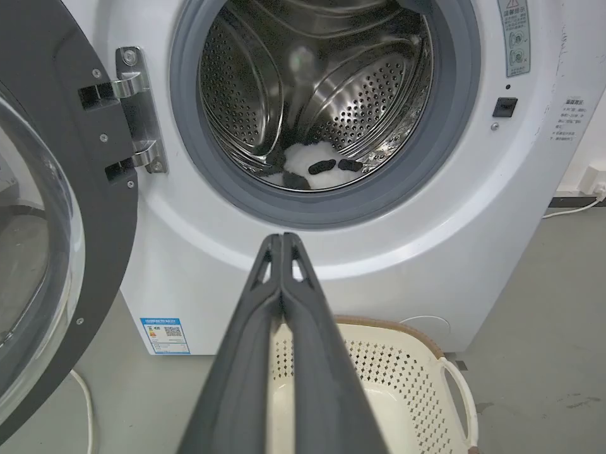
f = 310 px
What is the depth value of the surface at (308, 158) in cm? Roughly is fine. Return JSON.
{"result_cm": 58}
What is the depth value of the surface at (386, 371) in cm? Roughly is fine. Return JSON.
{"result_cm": 56}
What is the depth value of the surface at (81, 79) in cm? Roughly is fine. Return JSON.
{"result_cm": 27}
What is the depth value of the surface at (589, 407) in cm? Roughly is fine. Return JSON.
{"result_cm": 58}
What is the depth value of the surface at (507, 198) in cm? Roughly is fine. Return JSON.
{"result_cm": 43}
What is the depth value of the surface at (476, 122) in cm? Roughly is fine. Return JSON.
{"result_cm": 40}
